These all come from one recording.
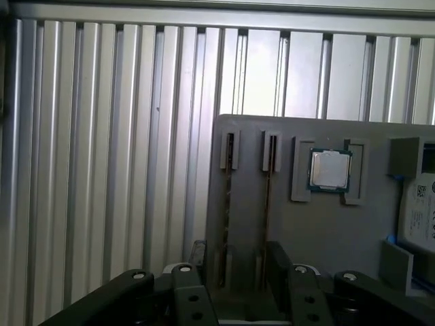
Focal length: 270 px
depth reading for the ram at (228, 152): 234 millimetres
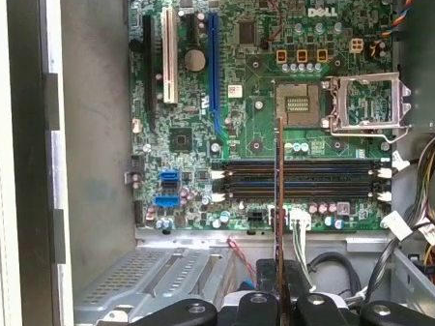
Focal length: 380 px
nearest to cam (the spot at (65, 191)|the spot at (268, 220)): the spot at (65, 191)
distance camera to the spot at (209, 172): 365 millimetres
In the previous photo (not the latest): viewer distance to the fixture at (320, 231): 244 millimetres
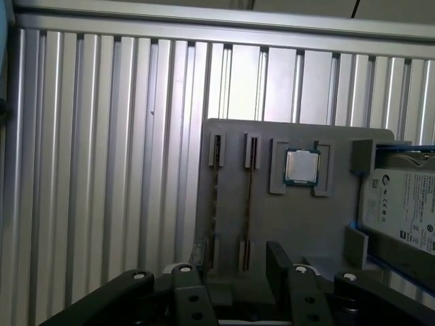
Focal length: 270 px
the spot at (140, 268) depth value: 293 millimetres
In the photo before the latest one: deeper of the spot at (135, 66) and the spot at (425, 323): the spot at (135, 66)
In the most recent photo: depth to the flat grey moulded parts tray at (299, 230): 286 millimetres
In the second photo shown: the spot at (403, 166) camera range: 335 millimetres
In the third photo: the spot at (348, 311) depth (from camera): 101 millimetres
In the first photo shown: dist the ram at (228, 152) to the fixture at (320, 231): 111 millimetres
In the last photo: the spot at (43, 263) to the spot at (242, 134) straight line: 259 millimetres
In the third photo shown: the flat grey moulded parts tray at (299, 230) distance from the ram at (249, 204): 62 millimetres
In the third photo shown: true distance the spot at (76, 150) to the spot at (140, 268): 145 millimetres
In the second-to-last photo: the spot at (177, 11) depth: 357 millimetres
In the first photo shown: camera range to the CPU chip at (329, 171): 229 millimetres
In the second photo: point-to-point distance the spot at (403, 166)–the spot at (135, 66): 268 millimetres
